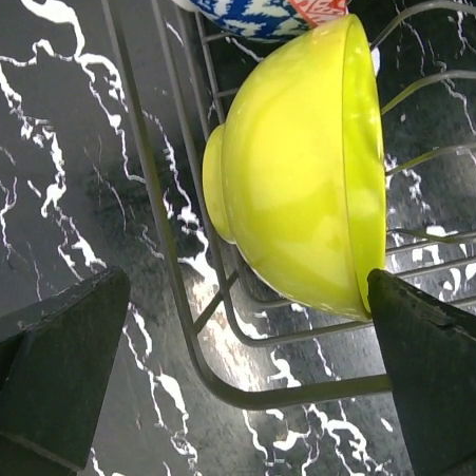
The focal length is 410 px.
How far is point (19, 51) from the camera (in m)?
0.237
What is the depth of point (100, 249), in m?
0.246
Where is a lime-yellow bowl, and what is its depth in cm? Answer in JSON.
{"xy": [296, 170], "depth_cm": 11.8}
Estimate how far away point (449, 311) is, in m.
0.102
